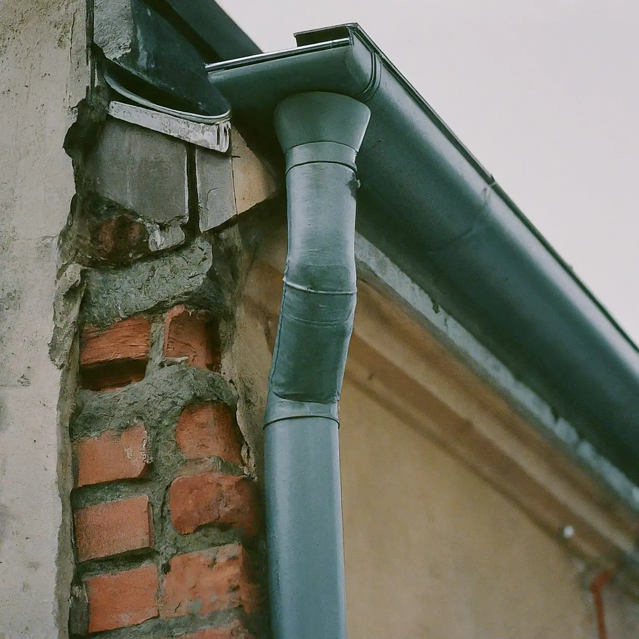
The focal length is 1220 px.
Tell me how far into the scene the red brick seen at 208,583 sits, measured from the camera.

It's 1.53m away.

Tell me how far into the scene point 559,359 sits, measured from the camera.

It's 2.14m away.

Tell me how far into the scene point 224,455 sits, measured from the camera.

It's 1.61m away.

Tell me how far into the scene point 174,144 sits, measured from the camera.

It's 1.73m away.

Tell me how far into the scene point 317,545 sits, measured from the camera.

It's 1.54m away.

